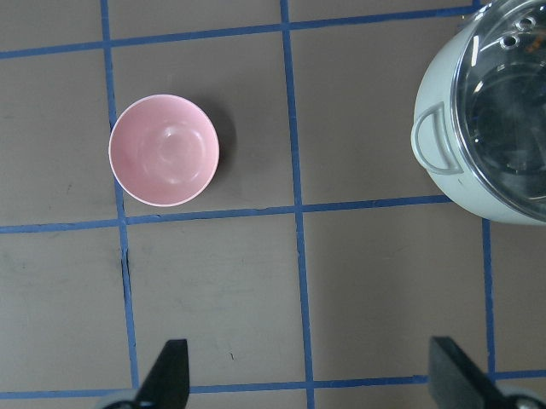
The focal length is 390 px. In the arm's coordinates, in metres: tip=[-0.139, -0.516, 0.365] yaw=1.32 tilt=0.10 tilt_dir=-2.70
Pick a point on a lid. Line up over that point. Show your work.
Lid: pixel (499, 84)
Where the gripper would land: (302, 240)
Error right in the image ≈ 0.231 m
Error up in the image ≈ 0.188 m
Image right, in the arm's axes = (cos(yaw), sin(yaw)) = (cos(1.32), sin(1.32)) = (0.248, 0.969)
Image up, in the arm's axes = (-sin(yaw), cos(yaw)) = (-0.969, 0.248)
Move = error right × image right + error up × image up = 0.231 × (0.248, 0.969) + 0.188 × (-0.969, 0.248) = (-0.125, 0.270) m
Goal = tip + move = (-0.139, -0.516) + (-0.125, 0.270) = (-0.264, -0.246) m
Distance to move = √((-0.125)² + 0.270²) = 0.298 m
Lined up before the move (within 0.02 m)? 0.298 ≥ 0.02, so no
